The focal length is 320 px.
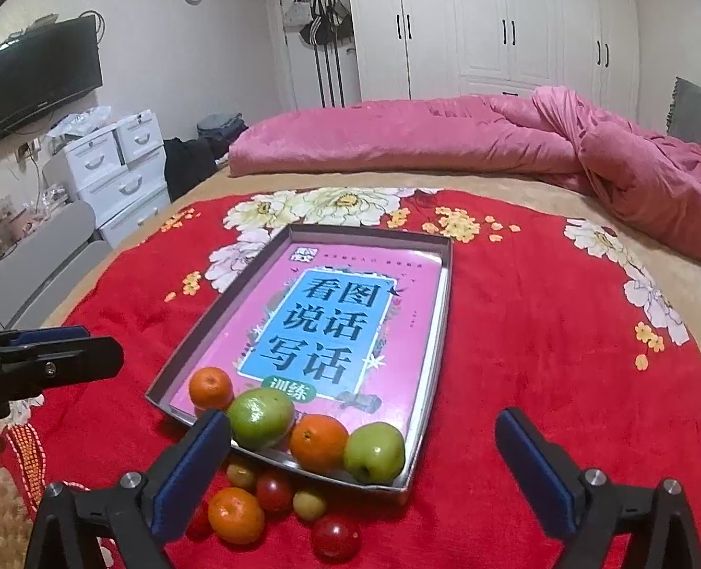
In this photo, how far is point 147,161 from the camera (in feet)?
4.228

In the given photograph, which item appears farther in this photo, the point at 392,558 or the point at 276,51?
the point at 276,51

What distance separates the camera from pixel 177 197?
148.2 cm

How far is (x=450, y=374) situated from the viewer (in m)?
0.257

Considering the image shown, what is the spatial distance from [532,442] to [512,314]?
25.2 centimetres

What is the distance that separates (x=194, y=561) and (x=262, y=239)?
1.412 feet

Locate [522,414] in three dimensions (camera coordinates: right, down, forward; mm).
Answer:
(59, 44, 92)

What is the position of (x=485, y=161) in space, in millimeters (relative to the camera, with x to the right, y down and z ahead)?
(306, -291, 657)

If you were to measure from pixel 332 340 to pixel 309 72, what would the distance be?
3481 millimetres

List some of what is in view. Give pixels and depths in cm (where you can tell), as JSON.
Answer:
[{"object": "grey tray", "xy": [433, 370]}, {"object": "red floral blanket", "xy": [550, 349], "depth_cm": 25.9}, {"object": "pink book", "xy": [316, 329], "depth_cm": 31.6}]

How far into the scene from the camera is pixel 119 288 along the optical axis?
427 mm

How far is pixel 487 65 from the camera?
1.919 m

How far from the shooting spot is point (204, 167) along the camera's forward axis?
1.568 meters

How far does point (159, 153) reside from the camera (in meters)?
1.352

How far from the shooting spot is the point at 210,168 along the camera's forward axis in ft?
5.242

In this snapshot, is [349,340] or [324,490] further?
[349,340]

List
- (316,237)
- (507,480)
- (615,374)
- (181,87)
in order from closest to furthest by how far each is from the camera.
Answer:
1. (507,480)
2. (615,374)
3. (316,237)
4. (181,87)

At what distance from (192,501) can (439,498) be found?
0.166 metres
